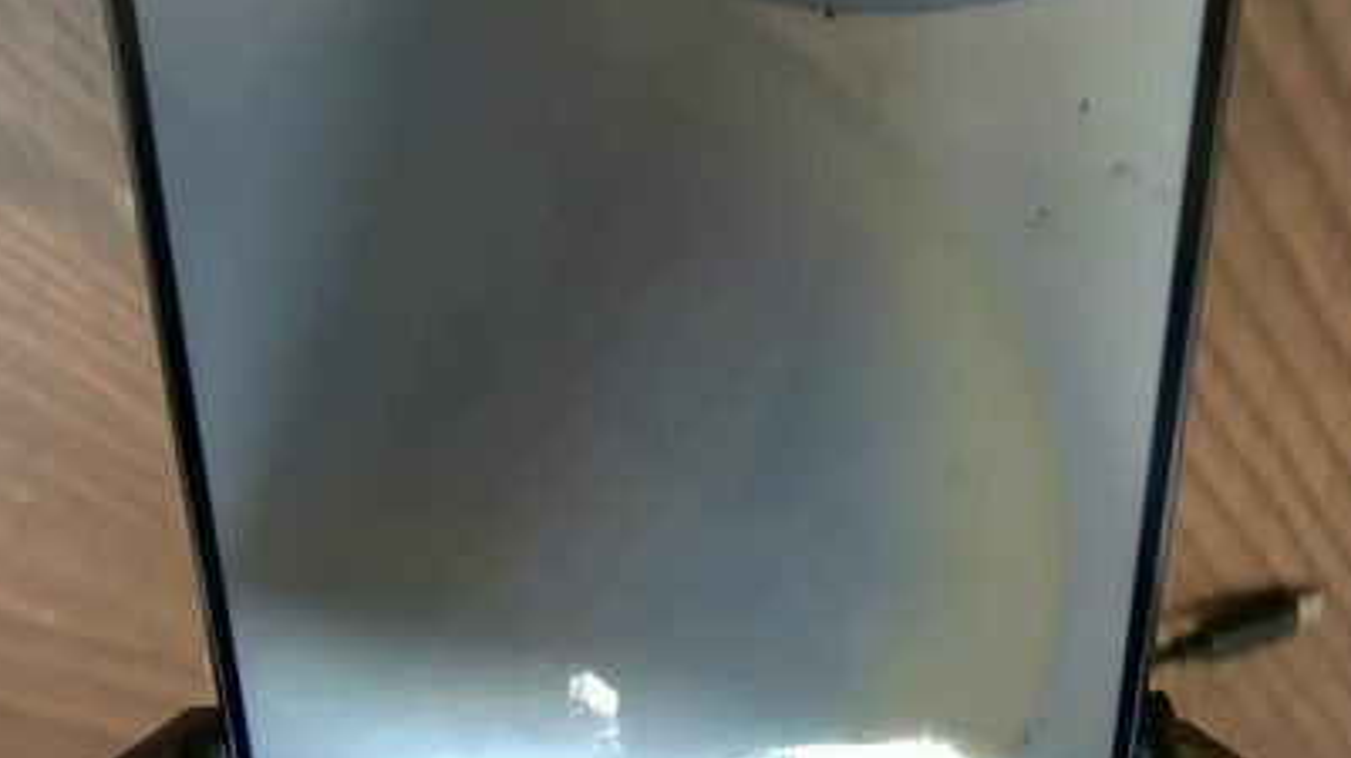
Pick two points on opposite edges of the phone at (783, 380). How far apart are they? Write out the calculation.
Real span ≈ 7.3 cm
Edge pixels: (170, 380), (1184, 380)
Span in the image = 1184 - 170 = 1014 px
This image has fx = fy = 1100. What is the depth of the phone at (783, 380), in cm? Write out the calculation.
Distance from the camera = focal length × real span / span in the image = 1100 × 7.3 / 1014 = 7.9 cm
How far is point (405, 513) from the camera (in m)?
0.081
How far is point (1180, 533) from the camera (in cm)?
21.0
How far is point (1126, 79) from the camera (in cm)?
7.2
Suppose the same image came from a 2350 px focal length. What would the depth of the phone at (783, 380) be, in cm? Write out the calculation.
Distance from the camera = focal length × real span / span in the image = 2350 × 7.3 / 1014 = 16.9 cm
